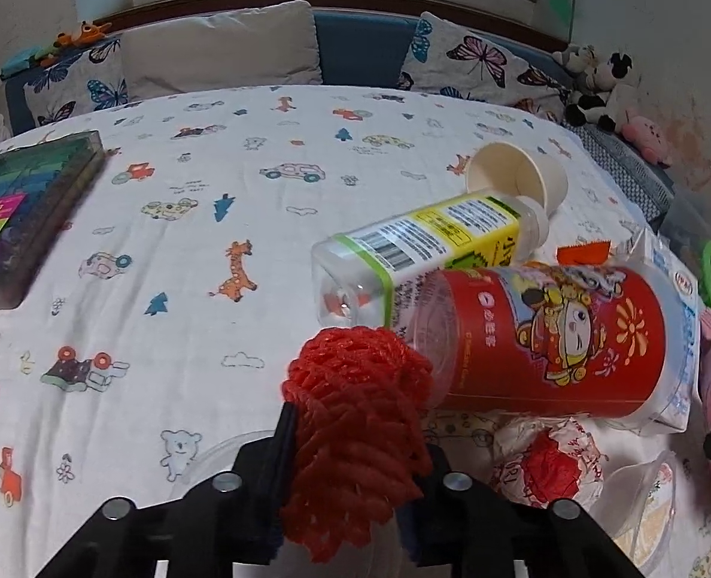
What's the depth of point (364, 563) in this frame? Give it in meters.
around 0.120 meters
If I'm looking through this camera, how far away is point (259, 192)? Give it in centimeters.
around 27.6 centimeters
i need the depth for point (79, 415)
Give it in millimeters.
around 143 millimeters
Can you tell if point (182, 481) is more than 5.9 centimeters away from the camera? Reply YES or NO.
YES
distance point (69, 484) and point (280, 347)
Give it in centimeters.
around 13.5 centimeters
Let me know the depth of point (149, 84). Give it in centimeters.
around 83.7 centimeters
